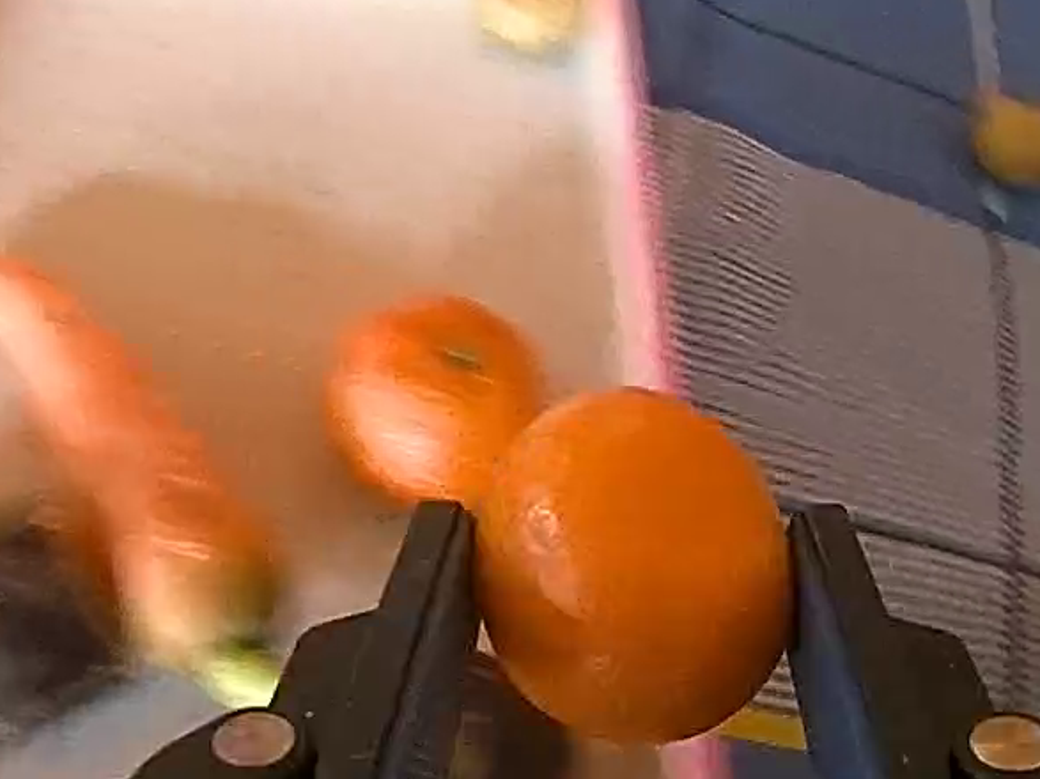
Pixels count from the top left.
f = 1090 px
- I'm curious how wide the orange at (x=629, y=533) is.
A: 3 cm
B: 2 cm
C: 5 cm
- A
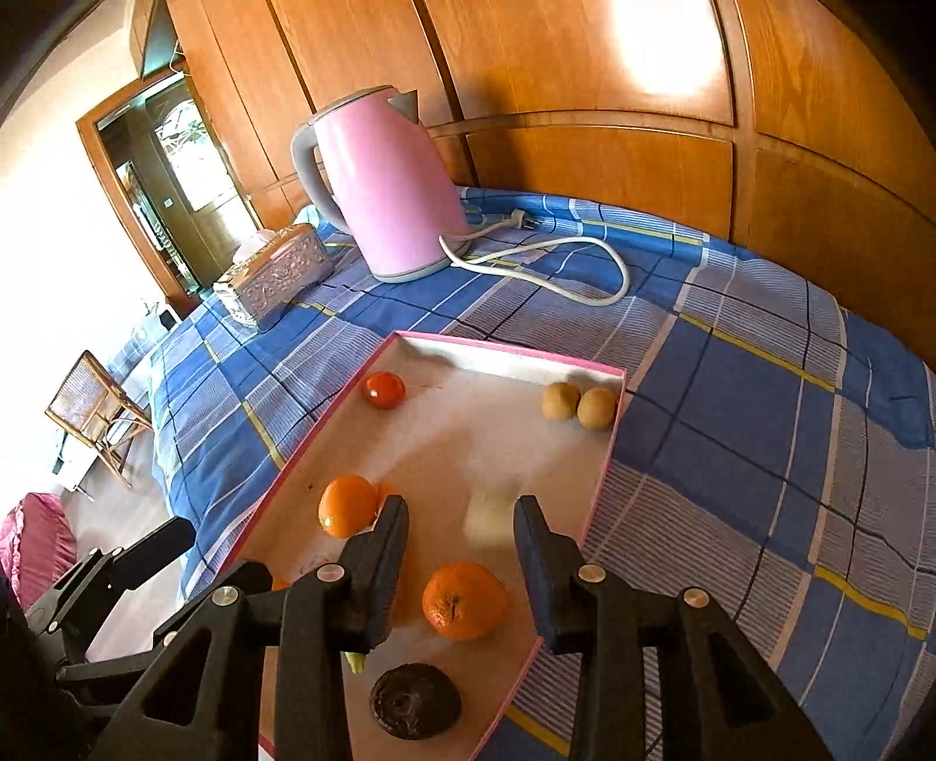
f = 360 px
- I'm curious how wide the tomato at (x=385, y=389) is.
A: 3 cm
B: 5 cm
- A
